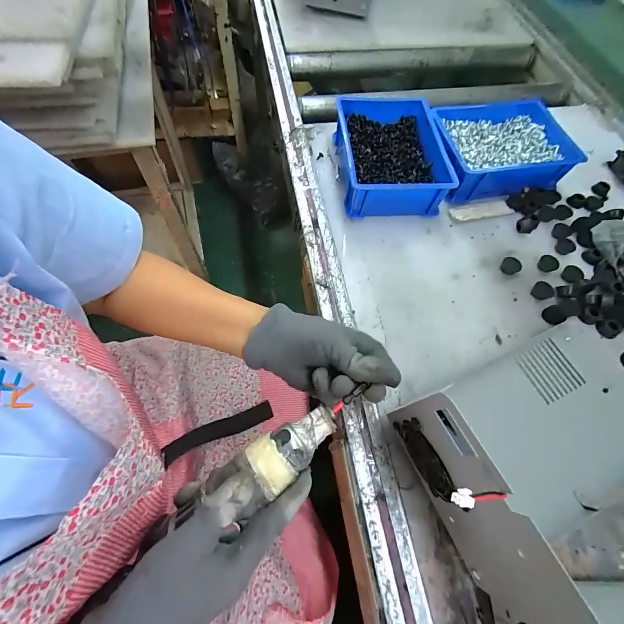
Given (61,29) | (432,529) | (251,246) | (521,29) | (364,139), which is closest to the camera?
(432,529)

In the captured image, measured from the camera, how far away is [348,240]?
455 mm

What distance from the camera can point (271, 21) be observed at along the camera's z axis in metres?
0.663

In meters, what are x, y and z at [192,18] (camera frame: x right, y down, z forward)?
(-0.324, -0.796, 0.827)

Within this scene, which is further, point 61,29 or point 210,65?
point 210,65

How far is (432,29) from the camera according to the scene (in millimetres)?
707

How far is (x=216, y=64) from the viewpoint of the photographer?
1056mm

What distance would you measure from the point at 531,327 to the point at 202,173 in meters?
1.335

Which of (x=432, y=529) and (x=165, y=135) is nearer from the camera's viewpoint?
(x=432, y=529)

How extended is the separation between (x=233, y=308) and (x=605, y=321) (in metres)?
0.458

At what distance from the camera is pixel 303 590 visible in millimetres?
407

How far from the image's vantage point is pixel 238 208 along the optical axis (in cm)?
142.1

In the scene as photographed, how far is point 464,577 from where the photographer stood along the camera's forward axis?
0.299m

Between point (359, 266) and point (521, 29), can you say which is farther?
point (521, 29)

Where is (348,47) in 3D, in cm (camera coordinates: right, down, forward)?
(8.0, -58.3, 68.0)

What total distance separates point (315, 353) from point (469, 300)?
0.805 feet

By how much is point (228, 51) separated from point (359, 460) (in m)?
1.206

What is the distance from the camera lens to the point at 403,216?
1.544 feet

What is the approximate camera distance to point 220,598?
0.212m

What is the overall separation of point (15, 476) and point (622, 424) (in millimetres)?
517

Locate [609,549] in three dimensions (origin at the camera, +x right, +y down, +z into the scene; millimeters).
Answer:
(273, 218, 308)

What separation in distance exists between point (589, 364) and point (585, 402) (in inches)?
1.97

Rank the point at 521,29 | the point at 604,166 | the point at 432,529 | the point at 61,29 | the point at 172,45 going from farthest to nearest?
the point at 172,45, the point at 521,29, the point at 604,166, the point at 61,29, the point at 432,529
